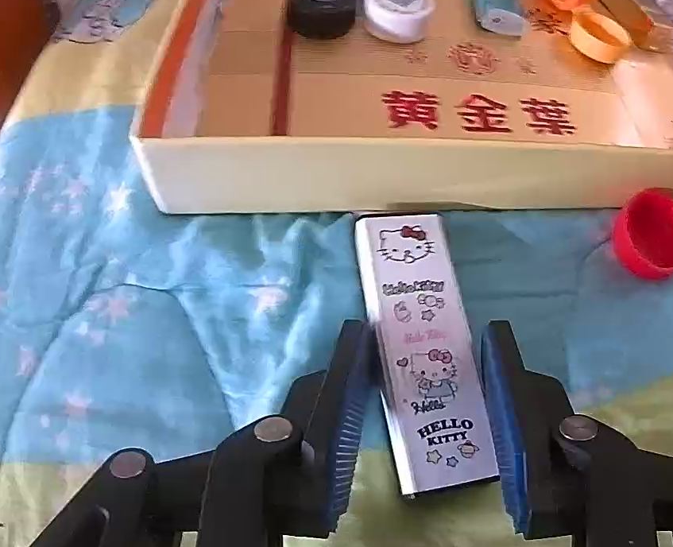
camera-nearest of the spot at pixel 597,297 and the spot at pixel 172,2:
The spot at pixel 597,297
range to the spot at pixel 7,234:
6 inches
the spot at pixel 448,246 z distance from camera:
5 inches
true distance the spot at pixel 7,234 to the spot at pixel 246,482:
5 inches
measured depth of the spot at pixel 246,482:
3 inches
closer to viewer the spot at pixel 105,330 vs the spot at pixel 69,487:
The spot at pixel 69,487
